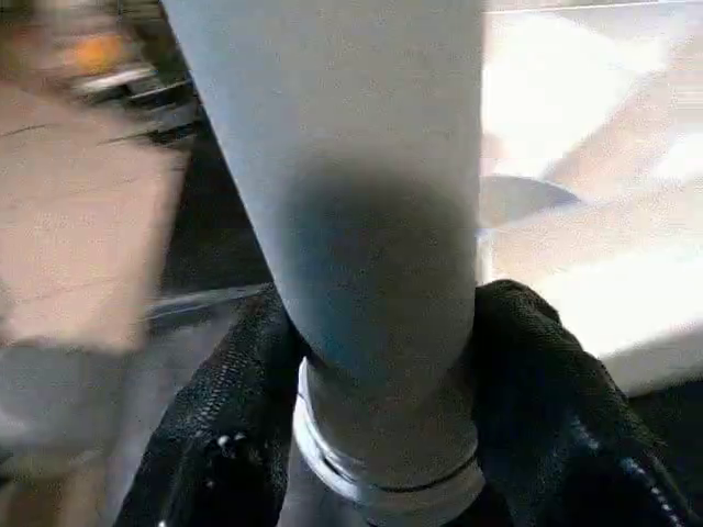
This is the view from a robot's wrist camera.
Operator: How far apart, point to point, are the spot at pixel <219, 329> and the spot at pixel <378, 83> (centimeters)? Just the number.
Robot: 16.5
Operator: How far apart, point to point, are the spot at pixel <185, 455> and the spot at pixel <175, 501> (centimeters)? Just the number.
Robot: 0.6
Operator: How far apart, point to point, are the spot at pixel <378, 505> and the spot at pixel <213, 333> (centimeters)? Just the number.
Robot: 11.5
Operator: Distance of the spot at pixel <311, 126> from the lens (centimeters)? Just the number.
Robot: 5.3
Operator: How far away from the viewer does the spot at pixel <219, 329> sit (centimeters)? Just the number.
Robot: 19.4
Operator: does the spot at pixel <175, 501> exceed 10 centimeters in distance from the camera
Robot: no
